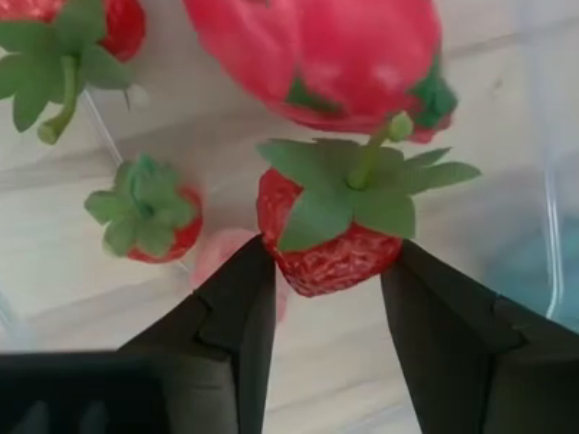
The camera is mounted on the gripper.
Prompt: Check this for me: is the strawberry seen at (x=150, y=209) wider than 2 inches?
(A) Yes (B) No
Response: (B)

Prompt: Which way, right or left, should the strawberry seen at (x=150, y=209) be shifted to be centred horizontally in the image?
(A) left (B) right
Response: (B)

